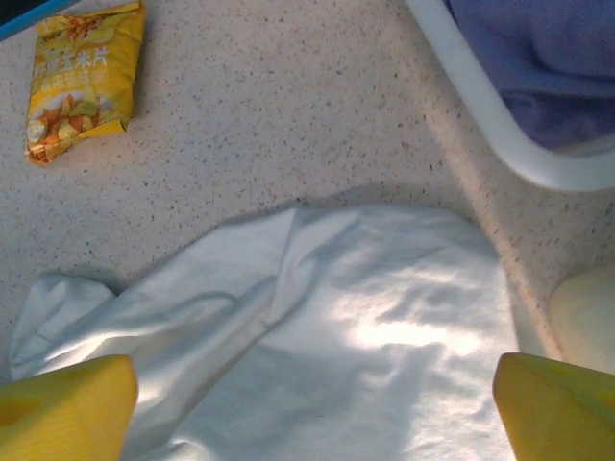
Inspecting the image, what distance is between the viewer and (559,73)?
0.640ft

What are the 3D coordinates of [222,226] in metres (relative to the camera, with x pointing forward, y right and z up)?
(0.303, -0.070, 0.007)

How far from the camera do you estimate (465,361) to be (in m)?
0.227

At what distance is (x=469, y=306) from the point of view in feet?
0.727

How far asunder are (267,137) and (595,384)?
27.0cm

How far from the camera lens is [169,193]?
32.1cm

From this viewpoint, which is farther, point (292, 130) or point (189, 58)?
point (189, 58)

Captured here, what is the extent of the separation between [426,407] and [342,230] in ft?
0.432

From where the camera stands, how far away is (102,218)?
33.7 cm

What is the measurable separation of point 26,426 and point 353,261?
22.4 cm

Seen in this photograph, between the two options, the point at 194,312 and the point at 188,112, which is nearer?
the point at 194,312

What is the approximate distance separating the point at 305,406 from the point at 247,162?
0.191 m

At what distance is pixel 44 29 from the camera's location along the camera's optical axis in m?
0.362

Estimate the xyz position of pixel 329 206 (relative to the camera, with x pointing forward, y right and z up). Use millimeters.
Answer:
(282, 15, 20)

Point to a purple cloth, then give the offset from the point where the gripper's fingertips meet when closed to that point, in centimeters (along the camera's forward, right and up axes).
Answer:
(548, 67), offset (10.3, 12.5, 12.2)

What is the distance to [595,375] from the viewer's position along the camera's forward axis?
7.7cm

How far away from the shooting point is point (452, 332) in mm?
224
